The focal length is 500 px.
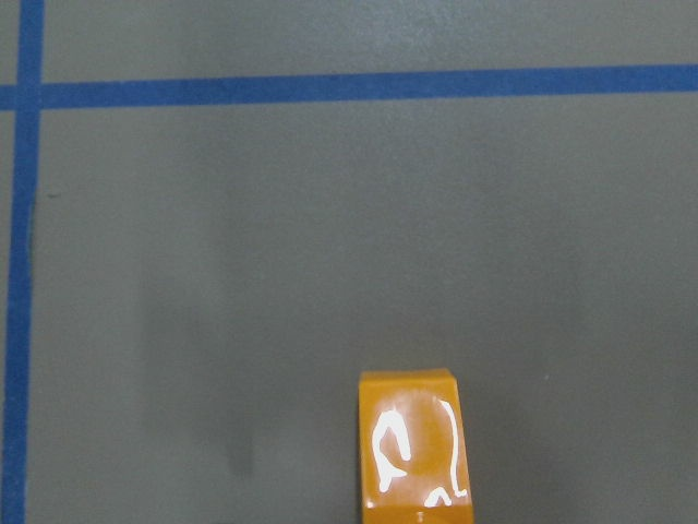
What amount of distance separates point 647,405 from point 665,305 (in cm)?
3.6

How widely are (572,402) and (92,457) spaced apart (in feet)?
0.572

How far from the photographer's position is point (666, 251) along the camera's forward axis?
178 mm

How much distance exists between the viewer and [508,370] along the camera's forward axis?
179 millimetres

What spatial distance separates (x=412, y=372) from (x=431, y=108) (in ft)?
0.313

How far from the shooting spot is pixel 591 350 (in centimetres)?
17.8

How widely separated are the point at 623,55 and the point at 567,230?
6.7 cm

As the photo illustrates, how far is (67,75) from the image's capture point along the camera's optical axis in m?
0.192

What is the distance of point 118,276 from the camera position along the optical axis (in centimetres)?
18.7

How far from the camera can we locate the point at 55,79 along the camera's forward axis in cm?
19.2

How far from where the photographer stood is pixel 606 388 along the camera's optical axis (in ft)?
0.581

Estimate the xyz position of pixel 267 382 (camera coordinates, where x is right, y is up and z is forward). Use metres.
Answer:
(-0.030, -0.044, 0.183)

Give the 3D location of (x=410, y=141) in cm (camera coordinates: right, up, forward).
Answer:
(2.2, 4.3, 18.4)

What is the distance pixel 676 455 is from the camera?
0.175m

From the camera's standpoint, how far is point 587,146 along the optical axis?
18.1 cm

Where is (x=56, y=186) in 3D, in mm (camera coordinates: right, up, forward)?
(-111, 28, 190)

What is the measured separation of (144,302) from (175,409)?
0.041m

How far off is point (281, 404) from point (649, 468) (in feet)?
0.429
